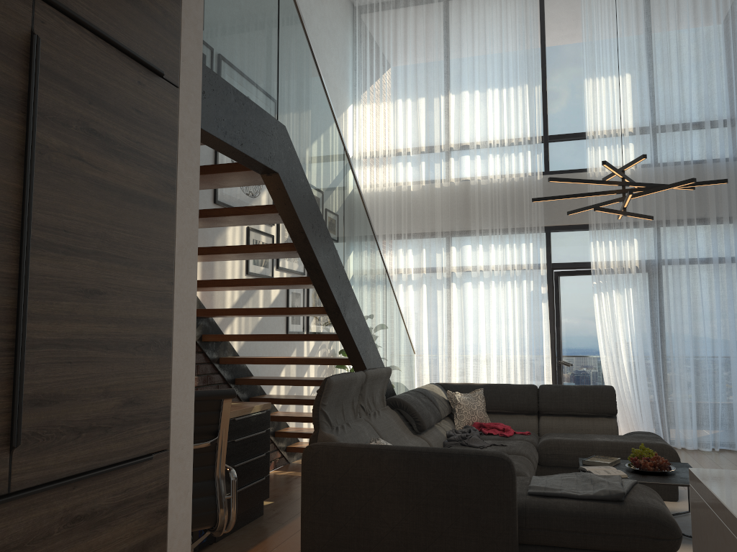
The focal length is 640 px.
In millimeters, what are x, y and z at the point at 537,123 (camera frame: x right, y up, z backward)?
(1972, 1787, -7457)

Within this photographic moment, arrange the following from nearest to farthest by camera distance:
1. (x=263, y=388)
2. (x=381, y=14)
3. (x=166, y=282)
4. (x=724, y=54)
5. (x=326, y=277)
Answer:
1. (x=166, y=282)
2. (x=326, y=277)
3. (x=263, y=388)
4. (x=724, y=54)
5. (x=381, y=14)

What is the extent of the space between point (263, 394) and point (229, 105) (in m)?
3.38

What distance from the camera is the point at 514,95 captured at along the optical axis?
7.56 metres

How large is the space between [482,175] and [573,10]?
2.34 m

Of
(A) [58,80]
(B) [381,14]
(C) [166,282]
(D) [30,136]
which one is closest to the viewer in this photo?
(D) [30,136]

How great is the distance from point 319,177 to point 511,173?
4.28 meters

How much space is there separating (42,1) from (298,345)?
16.5 ft

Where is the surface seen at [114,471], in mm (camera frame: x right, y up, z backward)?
(-685, -528, -1719)

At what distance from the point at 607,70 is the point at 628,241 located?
6.57 feet

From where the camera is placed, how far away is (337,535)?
3131 millimetres

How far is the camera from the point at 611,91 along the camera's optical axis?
722cm

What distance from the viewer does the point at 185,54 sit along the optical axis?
2114 millimetres

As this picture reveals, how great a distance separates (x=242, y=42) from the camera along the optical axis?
9.65 feet

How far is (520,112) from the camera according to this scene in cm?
754

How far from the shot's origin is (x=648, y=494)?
3177 mm

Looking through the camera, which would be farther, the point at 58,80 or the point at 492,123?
the point at 492,123

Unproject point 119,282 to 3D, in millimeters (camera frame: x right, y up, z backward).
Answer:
(-689, -19, -1762)

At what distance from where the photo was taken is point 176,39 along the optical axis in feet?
6.79

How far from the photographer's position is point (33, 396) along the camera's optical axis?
147 centimetres

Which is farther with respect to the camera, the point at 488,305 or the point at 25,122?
the point at 488,305

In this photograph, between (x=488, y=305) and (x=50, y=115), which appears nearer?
(x=50, y=115)

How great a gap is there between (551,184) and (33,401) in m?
6.85
